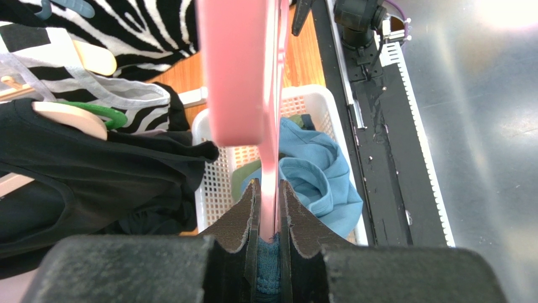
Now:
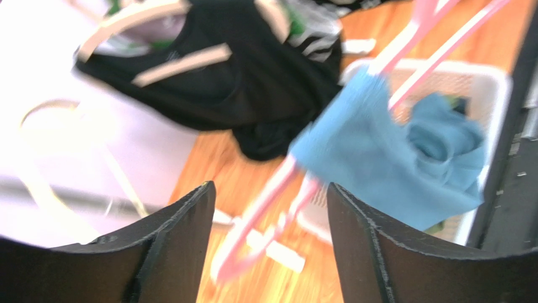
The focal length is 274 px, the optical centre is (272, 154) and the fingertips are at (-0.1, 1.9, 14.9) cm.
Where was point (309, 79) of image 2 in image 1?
[158, 161]
